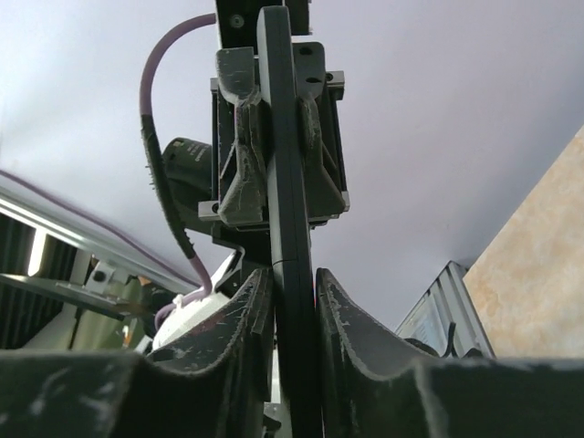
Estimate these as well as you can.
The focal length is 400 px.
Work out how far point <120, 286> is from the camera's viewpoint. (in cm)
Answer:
Point <120, 286> sits 79.9 cm from the camera.
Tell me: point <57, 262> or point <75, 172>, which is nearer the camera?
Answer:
Checking point <57, 262> against point <75, 172>, the one with less depth is point <75, 172>.
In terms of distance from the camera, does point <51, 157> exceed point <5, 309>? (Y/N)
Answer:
N
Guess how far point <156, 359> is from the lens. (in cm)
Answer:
From where the picture was taken, point <156, 359> is about 7.0 cm away.
